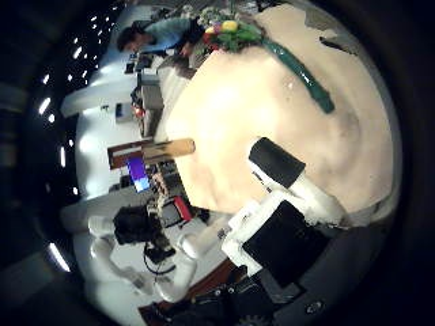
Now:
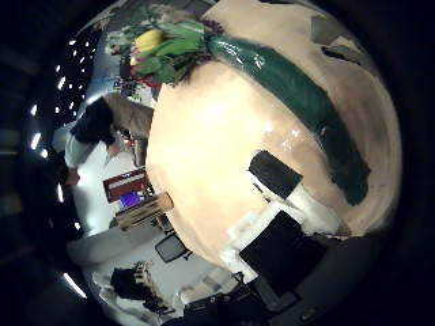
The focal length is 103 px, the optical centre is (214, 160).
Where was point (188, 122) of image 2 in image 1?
[234, 74]
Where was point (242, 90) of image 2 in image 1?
[272, 61]
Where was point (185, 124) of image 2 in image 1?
[231, 75]
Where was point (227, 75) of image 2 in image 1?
[265, 54]
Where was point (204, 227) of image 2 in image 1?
[227, 158]
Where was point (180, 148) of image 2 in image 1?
[222, 92]
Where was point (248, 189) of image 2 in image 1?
[271, 109]
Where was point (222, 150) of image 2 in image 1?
[257, 88]
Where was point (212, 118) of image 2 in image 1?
[253, 72]
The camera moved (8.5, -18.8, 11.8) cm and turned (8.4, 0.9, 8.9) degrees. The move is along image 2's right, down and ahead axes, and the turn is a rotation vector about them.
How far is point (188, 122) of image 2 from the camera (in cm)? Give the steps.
Same point in image 1: (234, 74)
Lens distortion: too large to triangulate
Estimated depth ≈ 23.4 cm
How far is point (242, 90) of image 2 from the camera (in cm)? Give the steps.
Same point in image 1: (272, 61)
Lens distortion: too large to triangulate
Estimated depth ≈ 13.1 cm
